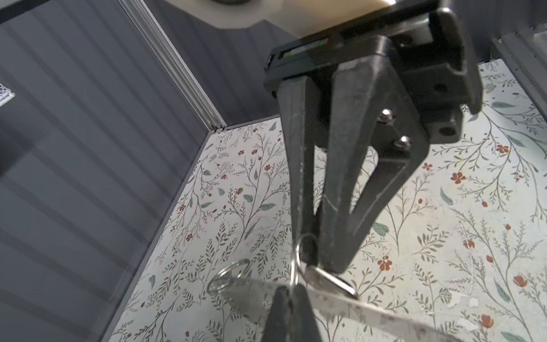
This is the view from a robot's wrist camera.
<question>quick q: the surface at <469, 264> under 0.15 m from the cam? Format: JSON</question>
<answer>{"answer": false}</answer>
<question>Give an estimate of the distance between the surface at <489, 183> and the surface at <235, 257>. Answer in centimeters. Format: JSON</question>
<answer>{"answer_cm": 40.1}</answer>
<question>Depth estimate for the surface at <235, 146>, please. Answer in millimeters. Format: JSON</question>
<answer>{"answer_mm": 727}</answer>
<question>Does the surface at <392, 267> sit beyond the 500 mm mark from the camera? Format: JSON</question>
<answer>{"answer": false}</answer>
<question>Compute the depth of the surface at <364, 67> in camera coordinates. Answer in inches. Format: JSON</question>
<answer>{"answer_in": 4.2}</answer>
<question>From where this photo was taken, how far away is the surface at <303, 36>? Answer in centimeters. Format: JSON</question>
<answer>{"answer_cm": 14.5}</answer>
